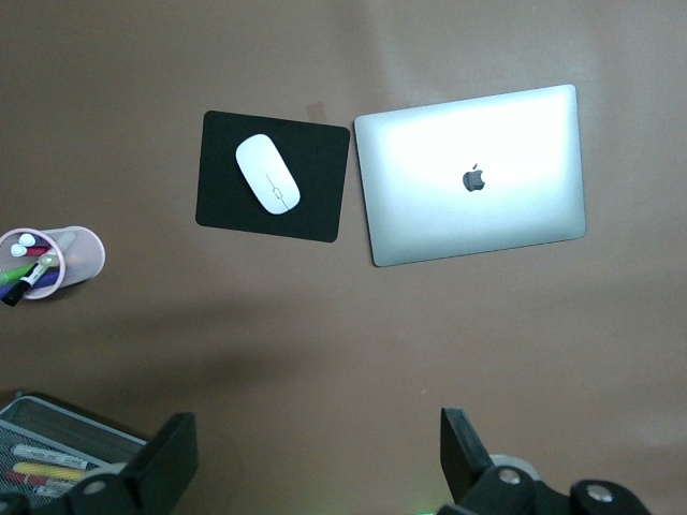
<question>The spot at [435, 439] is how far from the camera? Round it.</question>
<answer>Approx. 64 cm.</answer>
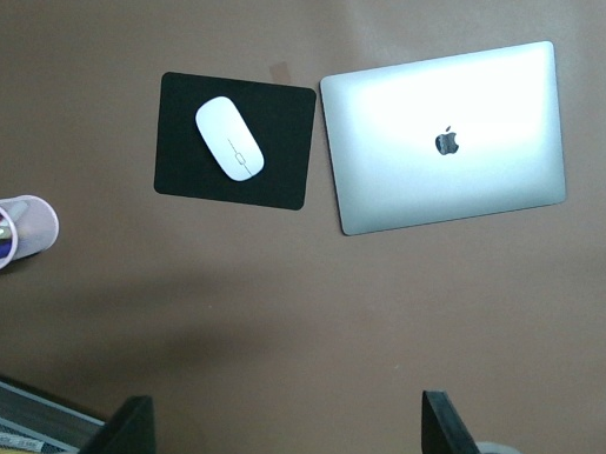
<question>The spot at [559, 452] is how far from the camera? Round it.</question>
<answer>Approx. 65 cm.</answer>
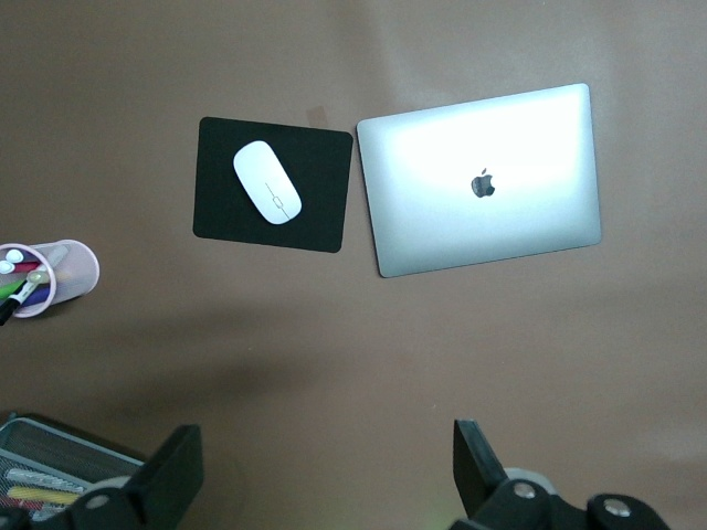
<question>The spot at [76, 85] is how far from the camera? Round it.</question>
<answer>Approx. 57 cm.</answer>
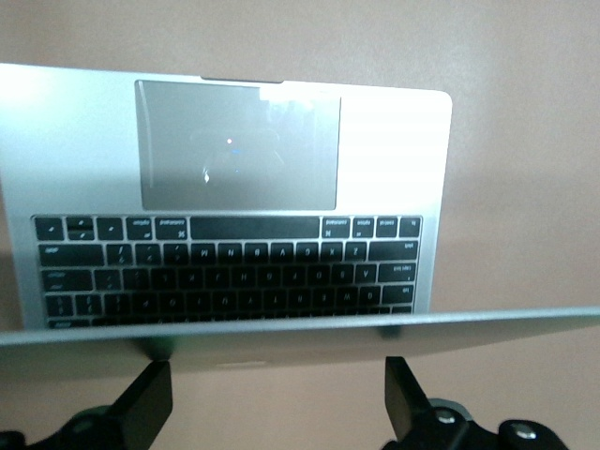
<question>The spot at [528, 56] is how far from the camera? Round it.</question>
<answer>Approx. 27 cm.</answer>
